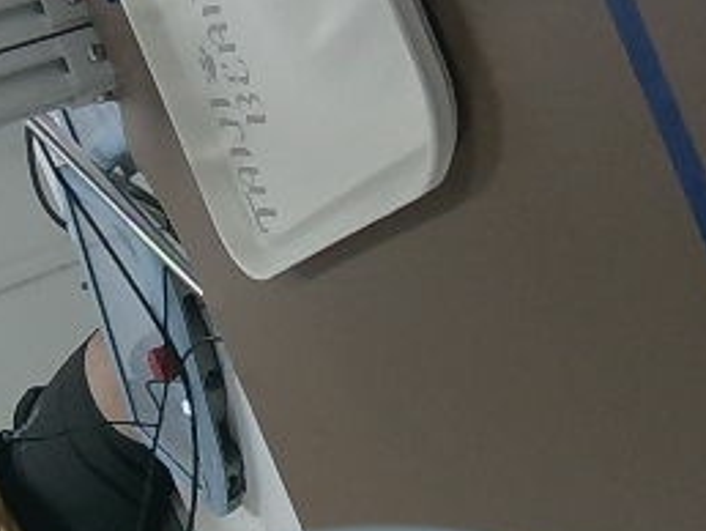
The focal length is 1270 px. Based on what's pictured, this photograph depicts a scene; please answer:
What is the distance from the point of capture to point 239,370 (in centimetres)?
66.8

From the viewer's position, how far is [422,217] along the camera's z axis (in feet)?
1.435

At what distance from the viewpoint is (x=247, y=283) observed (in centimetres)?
61.3

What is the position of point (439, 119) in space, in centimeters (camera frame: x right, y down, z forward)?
(2.5, -4.3, 38.1)

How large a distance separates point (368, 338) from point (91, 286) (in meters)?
0.723

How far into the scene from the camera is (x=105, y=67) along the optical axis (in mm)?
652

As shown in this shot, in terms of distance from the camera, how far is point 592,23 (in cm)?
32.6

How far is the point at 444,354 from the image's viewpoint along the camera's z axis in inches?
18.06

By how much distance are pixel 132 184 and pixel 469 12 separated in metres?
0.734

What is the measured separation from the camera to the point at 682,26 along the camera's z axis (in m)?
0.299

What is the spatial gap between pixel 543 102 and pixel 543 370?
9.2 cm

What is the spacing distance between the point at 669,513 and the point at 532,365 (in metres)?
0.065

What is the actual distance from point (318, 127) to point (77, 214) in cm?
72.7

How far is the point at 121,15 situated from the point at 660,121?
36.8cm

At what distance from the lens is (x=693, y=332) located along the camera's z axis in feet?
1.091

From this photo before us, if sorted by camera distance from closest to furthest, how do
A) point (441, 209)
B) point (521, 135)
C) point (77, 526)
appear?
1. point (521, 135)
2. point (441, 209)
3. point (77, 526)

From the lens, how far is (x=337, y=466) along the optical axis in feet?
1.949

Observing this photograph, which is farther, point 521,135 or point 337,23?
point 337,23

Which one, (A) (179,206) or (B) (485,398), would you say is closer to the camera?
(B) (485,398)

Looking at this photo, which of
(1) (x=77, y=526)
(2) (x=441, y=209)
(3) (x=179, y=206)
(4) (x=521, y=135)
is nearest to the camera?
(4) (x=521, y=135)

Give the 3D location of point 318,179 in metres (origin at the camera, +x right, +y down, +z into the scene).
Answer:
(-0.013, -0.033, 0.493)

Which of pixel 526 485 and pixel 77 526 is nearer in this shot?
pixel 526 485

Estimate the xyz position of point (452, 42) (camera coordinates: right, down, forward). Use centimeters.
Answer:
(2.9, -6.6, 38.3)
